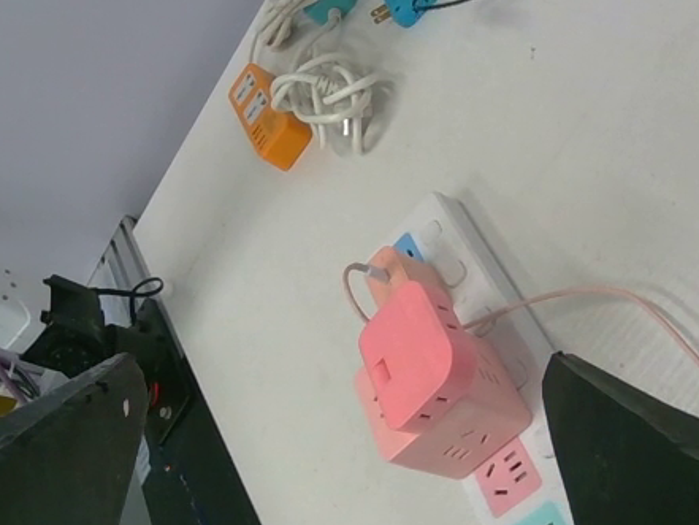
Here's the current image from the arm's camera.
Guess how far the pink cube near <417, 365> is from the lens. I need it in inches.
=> The pink cube near <417, 365> appears at a camera distance of 12.6 in.
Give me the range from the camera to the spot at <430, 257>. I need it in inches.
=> The distance between the lens and the spot at <430, 257> is 17.8 in.
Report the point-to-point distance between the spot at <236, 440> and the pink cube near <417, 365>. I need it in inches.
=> The straight-line distance between the spot at <236, 440> and the pink cube near <417, 365> is 12.7 in.
